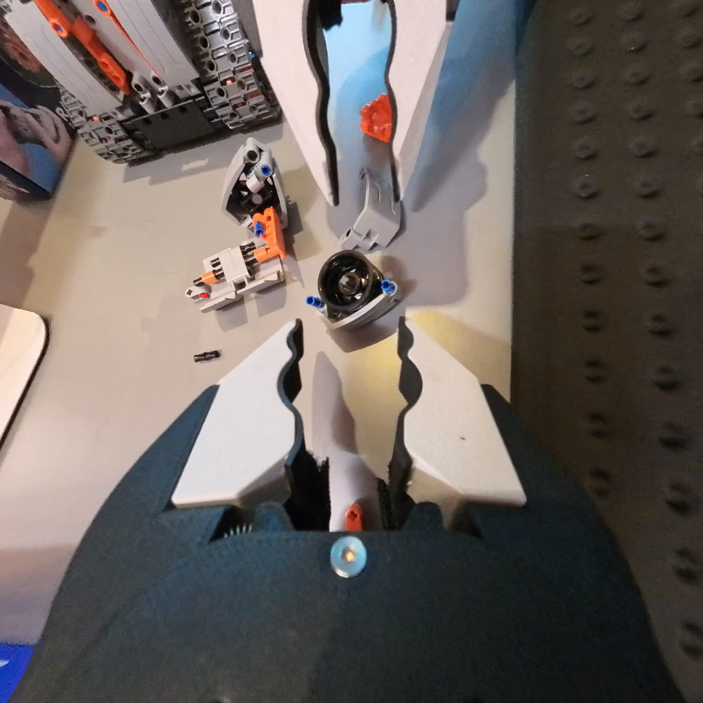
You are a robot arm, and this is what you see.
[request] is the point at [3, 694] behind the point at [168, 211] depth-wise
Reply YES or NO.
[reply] NO
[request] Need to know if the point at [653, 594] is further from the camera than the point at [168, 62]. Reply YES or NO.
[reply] NO
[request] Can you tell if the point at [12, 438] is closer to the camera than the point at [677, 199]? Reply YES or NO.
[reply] NO
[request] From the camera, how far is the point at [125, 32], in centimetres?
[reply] 17.3
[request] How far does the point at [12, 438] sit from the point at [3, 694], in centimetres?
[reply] 15.9
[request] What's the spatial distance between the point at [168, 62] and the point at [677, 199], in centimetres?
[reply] 28.7
